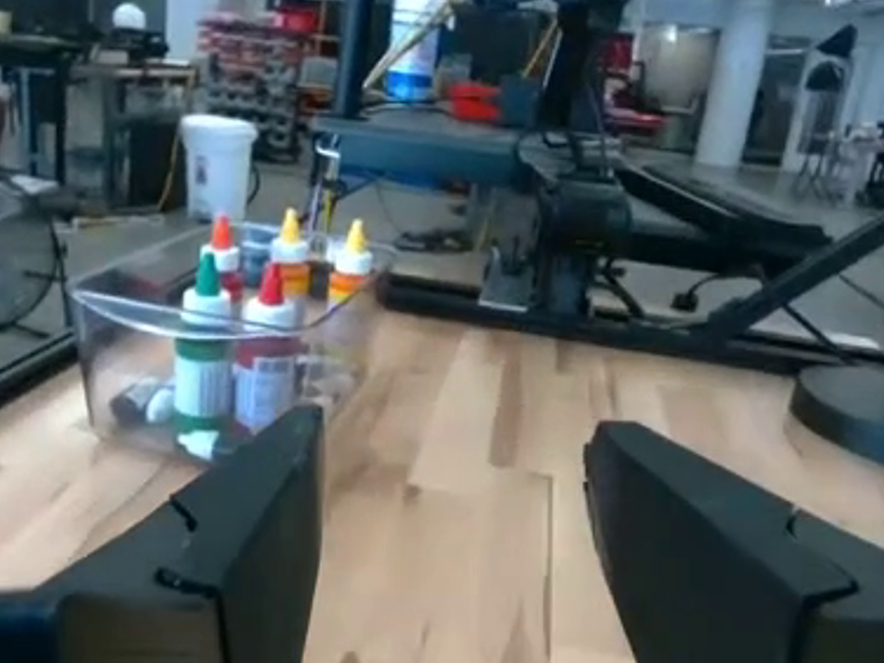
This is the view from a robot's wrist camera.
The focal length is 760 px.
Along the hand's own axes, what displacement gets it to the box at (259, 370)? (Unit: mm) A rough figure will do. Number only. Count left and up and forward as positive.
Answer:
87, -122, 298
